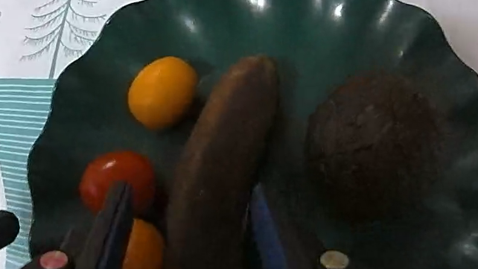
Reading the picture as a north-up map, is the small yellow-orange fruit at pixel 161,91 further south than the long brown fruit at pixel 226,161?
no
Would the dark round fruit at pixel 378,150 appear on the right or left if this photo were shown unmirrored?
right
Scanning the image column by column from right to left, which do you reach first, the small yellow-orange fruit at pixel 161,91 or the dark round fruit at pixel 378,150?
the dark round fruit
